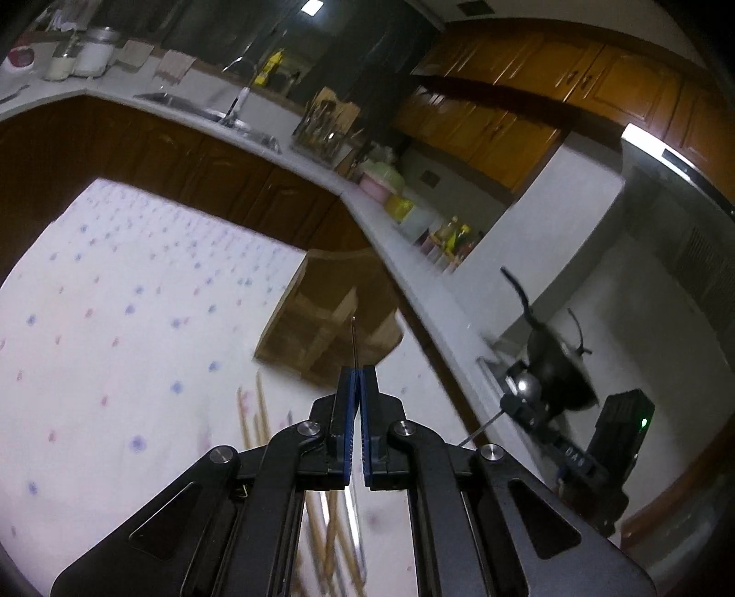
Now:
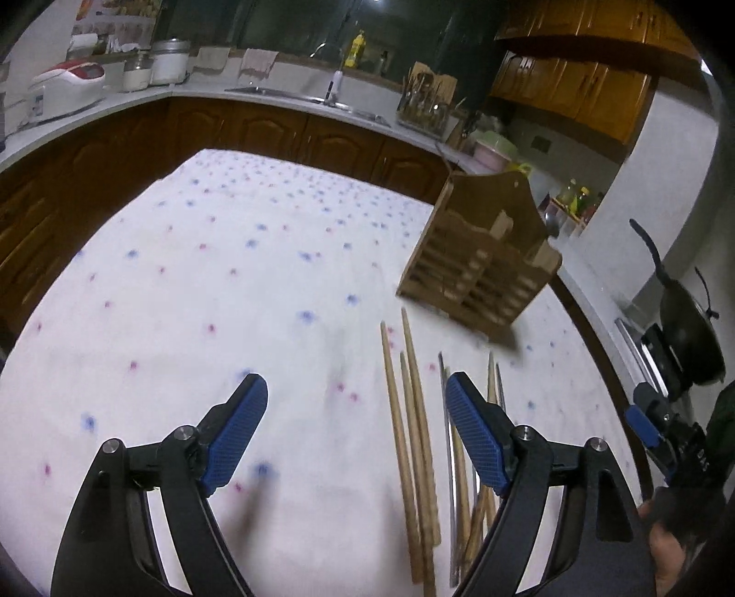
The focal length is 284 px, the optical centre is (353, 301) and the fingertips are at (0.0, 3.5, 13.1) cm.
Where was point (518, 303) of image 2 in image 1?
[367, 362]
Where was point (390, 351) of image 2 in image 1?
[245, 414]
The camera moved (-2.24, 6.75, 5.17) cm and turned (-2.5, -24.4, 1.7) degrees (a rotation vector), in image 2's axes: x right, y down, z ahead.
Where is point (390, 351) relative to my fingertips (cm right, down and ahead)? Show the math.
Match in image 1: (245, 414)
Lens distortion: too large to triangulate
Estimated depth ~ 26.0 cm
Right of the camera = (x - centre x) * depth / focal length = (390 - 353) * 26.0 / 284 = 3.4 cm
Down from the camera = (y - centre y) * depth / focal length = (351 - 301) * 26.0 / 284 = 4.6 cm
Offset = (right, down, depth) - fingertips = (3.4, 4.6, 26.0) - (0.0, 3.5, 13.1) = (3.4, 1.1, 12.9) cm
Between the fingers? no
